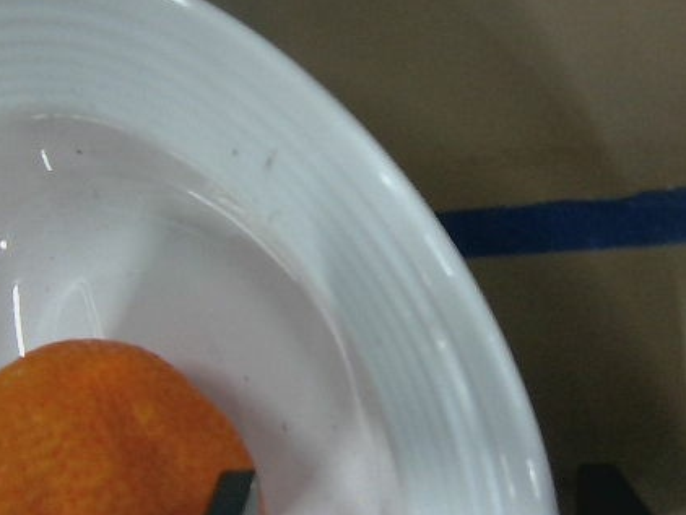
Ranking point [80, 122] and point [605, 173] by depth, the farther comes out as point [80, 122].
The range from the camera to point [295, 41] is 155 mm.
When point [512, 510] and point [5, 127] are compared by distance to the camera, the closer is point [512, 510].
Point [267, 60] lies at roughly 122 mm from the camera.
The actual distance between point [295, 41] and point [267, 60] is close to 35 mm.
